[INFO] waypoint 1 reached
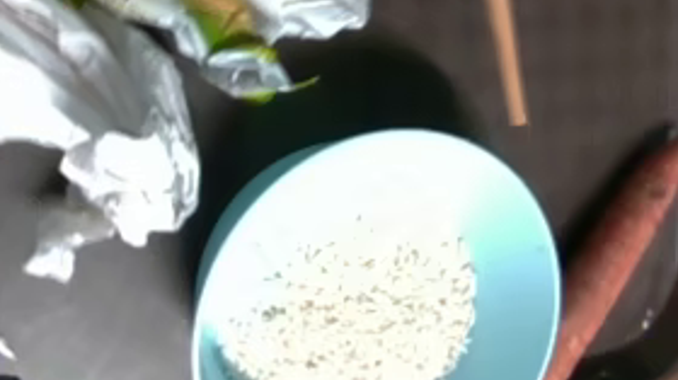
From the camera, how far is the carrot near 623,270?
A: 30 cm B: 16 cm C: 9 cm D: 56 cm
A: 30 cm
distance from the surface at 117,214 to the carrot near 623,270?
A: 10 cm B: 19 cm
B: 19 cm
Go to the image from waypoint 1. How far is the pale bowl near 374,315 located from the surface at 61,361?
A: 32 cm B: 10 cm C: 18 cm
B: 10 cm
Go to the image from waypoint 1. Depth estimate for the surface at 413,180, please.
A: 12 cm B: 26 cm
B: 26 cm
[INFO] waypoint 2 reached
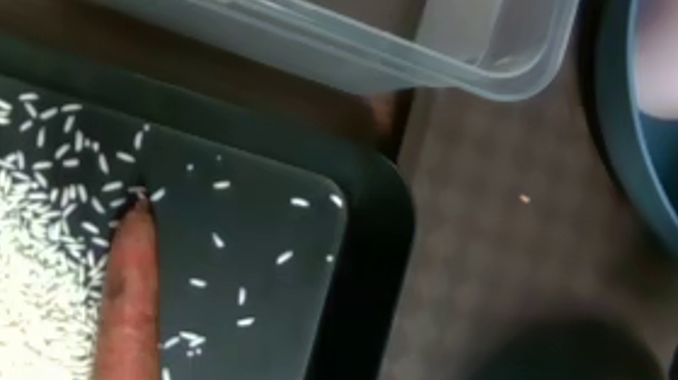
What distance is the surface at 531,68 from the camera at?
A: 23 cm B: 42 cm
A: 23 cm
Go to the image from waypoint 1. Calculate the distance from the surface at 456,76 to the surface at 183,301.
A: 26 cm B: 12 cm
B: 12 cm
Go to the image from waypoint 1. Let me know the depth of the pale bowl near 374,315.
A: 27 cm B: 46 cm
A: 27 cm
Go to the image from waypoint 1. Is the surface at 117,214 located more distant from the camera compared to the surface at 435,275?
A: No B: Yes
A: No
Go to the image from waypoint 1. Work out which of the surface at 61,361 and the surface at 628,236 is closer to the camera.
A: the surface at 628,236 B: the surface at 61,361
B: the surface at 61,361
